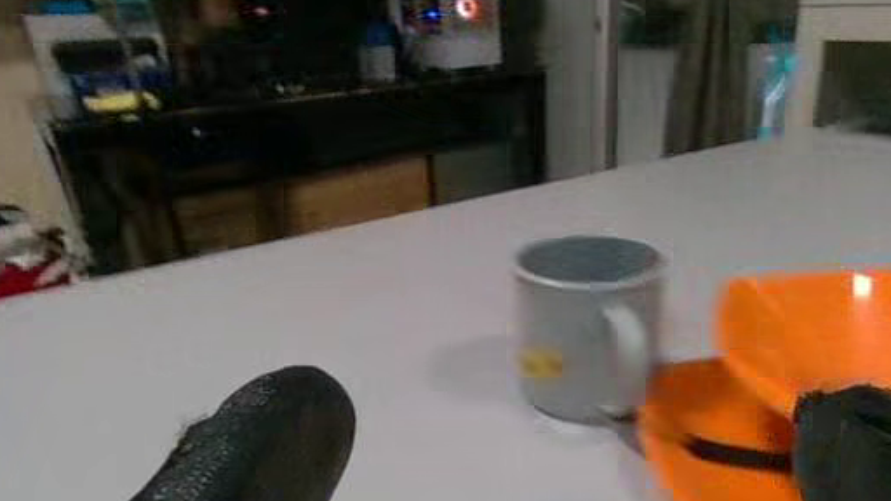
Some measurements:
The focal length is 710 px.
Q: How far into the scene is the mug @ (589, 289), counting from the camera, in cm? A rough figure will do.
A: 33
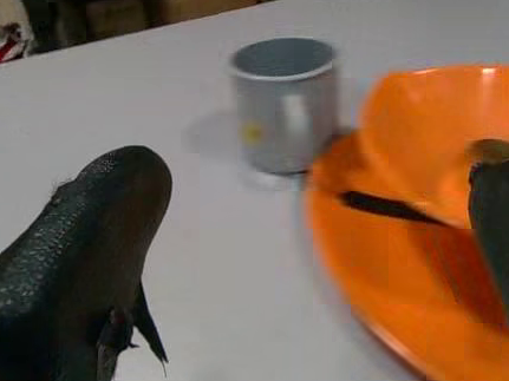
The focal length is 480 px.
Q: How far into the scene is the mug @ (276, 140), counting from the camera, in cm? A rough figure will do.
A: 32
